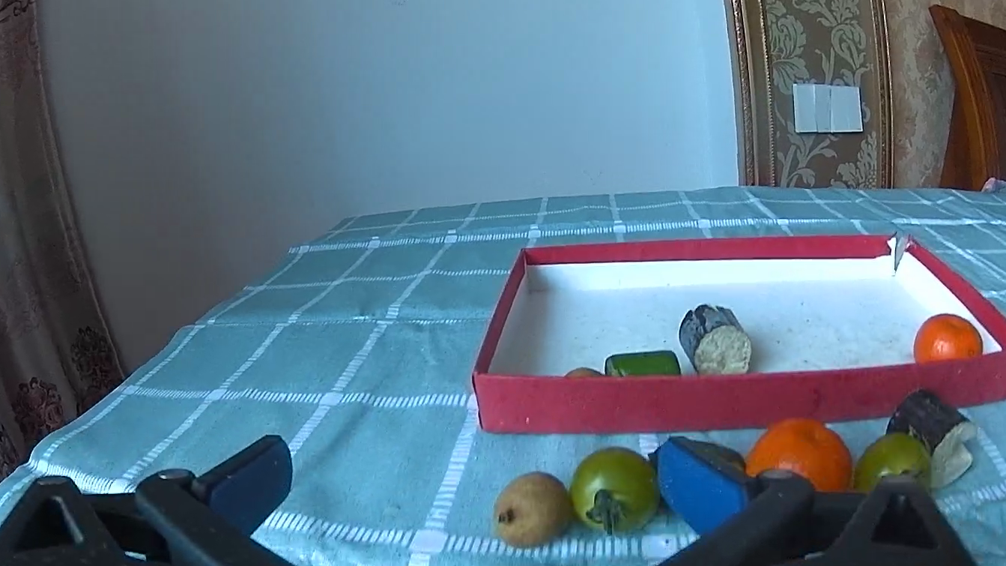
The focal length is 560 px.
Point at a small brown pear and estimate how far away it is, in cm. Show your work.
Location: (531, 511)
Edges: (493, 529), (567, 492)
Span in the image = sqrt((567 - 493)^2 + (529 - 492)^2) = 83 px
Real span: about 3.1 cm
Distance from the camera = focal length * real span / span in the image = 560 * 3.1 / 83 = 20.9 cm
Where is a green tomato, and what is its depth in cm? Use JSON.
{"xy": [614, 491], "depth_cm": 19.0}
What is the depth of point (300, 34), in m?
0.830
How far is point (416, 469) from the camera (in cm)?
25.7
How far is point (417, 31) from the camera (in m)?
0.842
